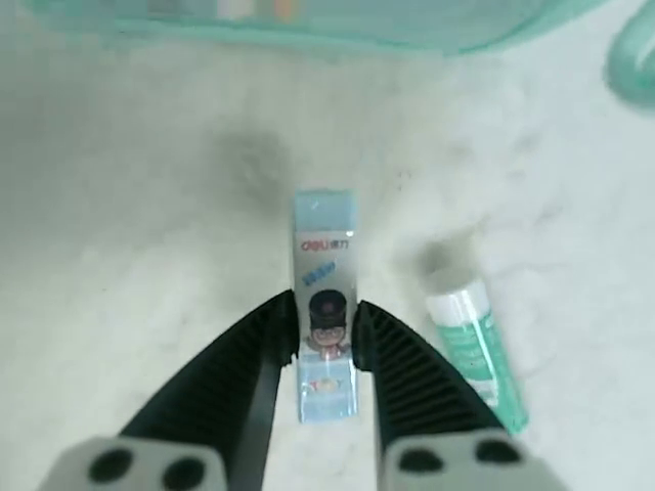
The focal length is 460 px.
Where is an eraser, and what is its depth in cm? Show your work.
Location: (324, 247)
Edges: (323, 189), (326, 420)
Span in the image = √((326 - 323)² + (420 - 189)²) = 231 px
Actual span ≈ 6.9 cm
Distance = focal length × actual span / span in the image = 460 × 6.9 / 231 = 13.7 cm
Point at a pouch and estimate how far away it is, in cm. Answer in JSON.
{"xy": [308, 20], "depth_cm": 14.5}
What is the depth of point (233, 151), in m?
0.15
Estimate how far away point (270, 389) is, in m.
0.11
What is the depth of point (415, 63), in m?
0.15
